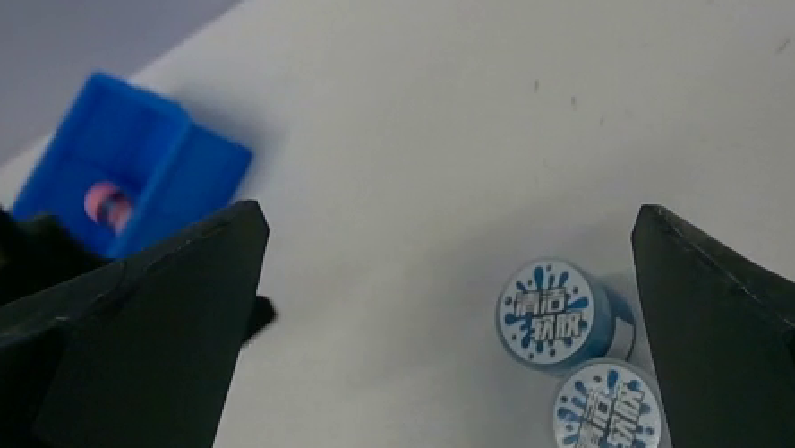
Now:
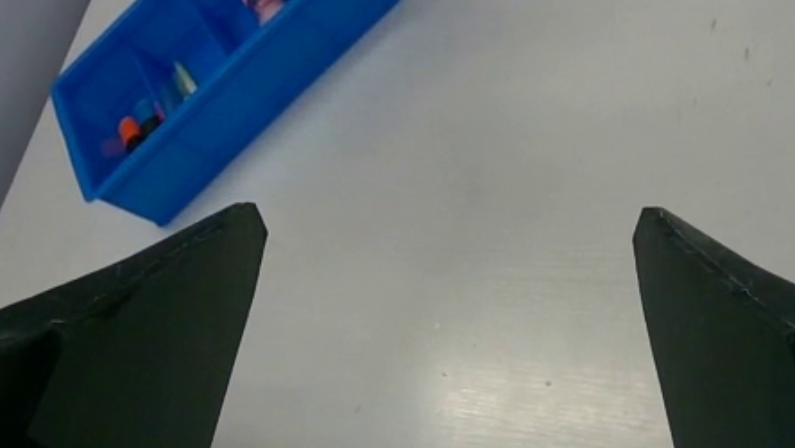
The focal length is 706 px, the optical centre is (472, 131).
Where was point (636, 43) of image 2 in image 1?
[476, 127]
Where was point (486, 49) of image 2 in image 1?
[343, 181]
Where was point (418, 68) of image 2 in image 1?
[286, 223]
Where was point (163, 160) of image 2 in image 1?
hidden
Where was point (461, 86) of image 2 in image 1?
[332, 226]
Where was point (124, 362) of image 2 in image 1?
on the gripper
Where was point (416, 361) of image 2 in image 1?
out of view
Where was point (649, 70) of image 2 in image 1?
[495, 148]
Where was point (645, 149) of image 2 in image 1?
[517, 223]
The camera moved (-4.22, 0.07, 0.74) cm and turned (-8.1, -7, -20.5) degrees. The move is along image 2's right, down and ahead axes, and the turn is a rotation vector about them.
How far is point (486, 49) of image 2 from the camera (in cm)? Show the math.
In image 1: (343, 181)
Lens distortion: small
Without the rotation = (343, 181) rotated by (8.1, 7, 20.5) degrees = (437, 50)
Parallax in x = 437 - 486 = -49 px
Pixels from centre = 437 - 472 = -35 px
Depth = (focal length * move right - pixels from centre * move ahead) / parallax = (706 * (-4.22) - (-35) * 0.74) / (-49) = (-2979.32 - (-25.9)) / (-49) = -2953.42 / (-49) = 60.3 cm
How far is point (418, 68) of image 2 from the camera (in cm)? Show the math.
In image 1: (286, 223)
Lens distortion: small
Without the rotation = (286, 223) rotated by (8.1, 7, 20.5) degrees = (372, 70)
Parallax in x = 372 - 418 = -46 px
Pixels from centre = 372 - 472 = -100 px
Depth = (focal length * move right - pixels from centre * move ahead) / parallax = (706 * (-4.22) - (-100) * 0.74) / (-46) = (-2979.32 - (-74)) / (-46) = -2905.32 / (-46) = 63.2 cm
